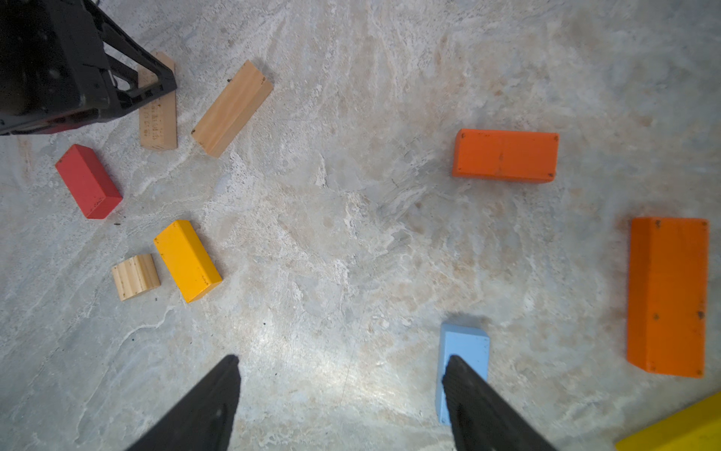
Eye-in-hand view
Projected onto the approach axis, the distance from the fingertips to the light blue block at (465,344) comes to 6.1 cm.
To grasp the light blue block at (465,344), the jaws have to slide right.
